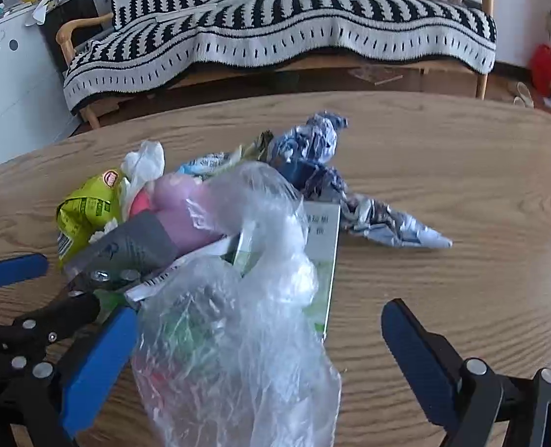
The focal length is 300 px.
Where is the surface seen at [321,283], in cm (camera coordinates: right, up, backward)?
(2.3, -3.0, -14.7)

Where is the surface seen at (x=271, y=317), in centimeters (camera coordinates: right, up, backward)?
(-0.1, -3.5, -11.0)

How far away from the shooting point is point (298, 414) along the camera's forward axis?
3.53 inches

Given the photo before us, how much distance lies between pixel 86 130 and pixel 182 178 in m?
1.694

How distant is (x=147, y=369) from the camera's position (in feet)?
0.332

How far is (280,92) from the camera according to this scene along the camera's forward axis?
4.219 feet

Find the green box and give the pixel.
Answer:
(319,293)

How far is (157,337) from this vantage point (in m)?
0.106

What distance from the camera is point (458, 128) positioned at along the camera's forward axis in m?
0.270

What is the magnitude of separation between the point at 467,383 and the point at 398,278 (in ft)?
0.367

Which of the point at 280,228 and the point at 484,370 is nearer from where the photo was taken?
the point at 484,370

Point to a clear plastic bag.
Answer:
(238, 342)

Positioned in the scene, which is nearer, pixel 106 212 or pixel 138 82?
pixel 106 212

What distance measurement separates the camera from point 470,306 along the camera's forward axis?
0.149 meters

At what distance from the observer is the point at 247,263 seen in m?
0.158

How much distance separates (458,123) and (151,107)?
1.483 metres

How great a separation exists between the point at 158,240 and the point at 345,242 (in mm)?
117

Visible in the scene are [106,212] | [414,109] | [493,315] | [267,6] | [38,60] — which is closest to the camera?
[493,315]

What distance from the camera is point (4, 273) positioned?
0.476ft
